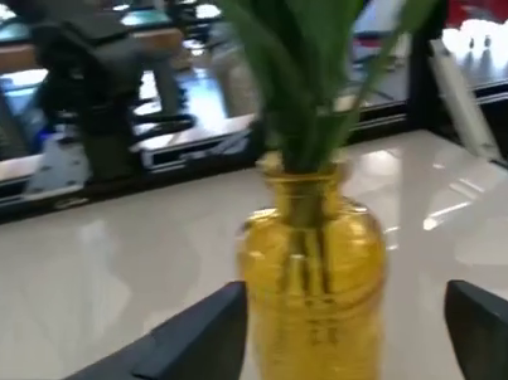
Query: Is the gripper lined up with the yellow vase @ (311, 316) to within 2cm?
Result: nope
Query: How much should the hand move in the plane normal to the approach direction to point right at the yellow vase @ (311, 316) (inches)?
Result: The gripper should go 0.4in left and 1.2in down.
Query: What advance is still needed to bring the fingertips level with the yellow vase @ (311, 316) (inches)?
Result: 1.7in from the fingertips.
